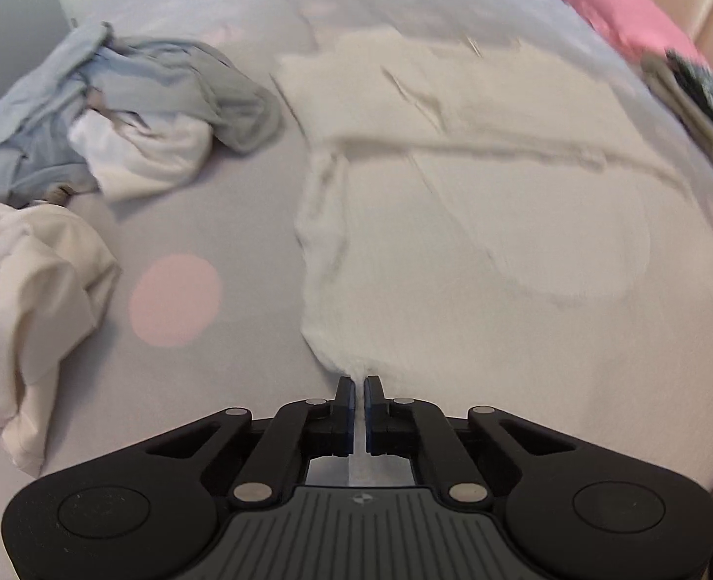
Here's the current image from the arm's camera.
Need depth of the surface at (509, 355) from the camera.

approx. 218mm

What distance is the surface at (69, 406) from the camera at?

approx. 196mm

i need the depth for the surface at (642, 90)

approx. 459mm

